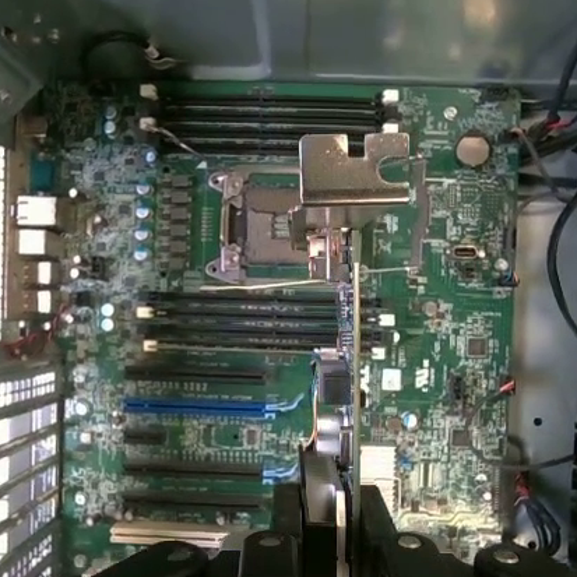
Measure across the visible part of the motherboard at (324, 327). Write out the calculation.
Actual size: about 28.9 cm
Edge pixels: (52, 327), (510, 327)
Size in pixels = 510 - 52 = 458 px
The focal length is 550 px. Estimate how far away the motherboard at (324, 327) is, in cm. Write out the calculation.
Distance from the camera = focal length * actual size / size in pixels = 550 * 28.9 / 458 = 34.7 cm
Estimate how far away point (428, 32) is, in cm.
28.3
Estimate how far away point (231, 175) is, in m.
0.343
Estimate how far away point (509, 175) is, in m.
0.340
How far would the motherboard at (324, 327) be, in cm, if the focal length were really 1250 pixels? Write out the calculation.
Distance from the camera = focal length * actual size / size in pixels = 1250 * 28.9 / 458 = 78.9 cm
